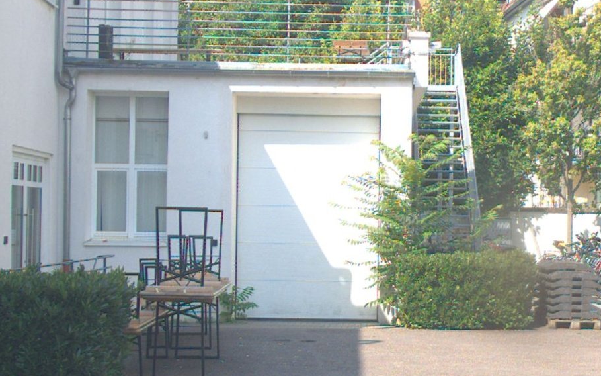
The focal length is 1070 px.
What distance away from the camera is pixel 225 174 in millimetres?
17752

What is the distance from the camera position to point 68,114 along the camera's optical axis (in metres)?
17.8

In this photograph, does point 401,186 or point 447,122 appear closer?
point 401,186

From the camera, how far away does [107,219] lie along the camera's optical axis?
18613 millimetres

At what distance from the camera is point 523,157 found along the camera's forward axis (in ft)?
93.1

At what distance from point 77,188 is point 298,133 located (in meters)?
3.76

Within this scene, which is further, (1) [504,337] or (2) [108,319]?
(1) [504,337]

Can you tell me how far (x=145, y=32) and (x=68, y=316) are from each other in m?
19.4

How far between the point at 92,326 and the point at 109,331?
0.74 ft

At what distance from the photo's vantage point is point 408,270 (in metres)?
15.7

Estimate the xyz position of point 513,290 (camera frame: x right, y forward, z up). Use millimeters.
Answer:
(3136, 15497, -1434)

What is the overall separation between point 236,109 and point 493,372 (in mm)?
8451

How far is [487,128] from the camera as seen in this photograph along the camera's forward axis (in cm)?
2801

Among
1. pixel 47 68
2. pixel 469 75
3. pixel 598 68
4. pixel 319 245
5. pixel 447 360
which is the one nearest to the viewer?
pixel 447 360

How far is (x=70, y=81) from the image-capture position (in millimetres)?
17934

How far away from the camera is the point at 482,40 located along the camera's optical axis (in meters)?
28.6

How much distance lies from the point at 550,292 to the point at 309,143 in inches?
192

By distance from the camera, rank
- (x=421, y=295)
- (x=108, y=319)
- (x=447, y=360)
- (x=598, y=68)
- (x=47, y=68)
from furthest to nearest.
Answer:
(x=598, y=68) → (x=47, y=68) → (x=421, y=295) → (x=447, y=360) → (x=108, y=319)

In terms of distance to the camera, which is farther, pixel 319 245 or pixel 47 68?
pixel 319 245

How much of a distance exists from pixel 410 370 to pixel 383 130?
7.32 m

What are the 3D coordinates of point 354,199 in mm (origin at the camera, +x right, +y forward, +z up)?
(937, 18366, -185)

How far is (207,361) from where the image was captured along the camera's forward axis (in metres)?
11.4

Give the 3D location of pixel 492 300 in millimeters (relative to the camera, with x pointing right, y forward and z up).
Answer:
(2810, 15472, -1575)
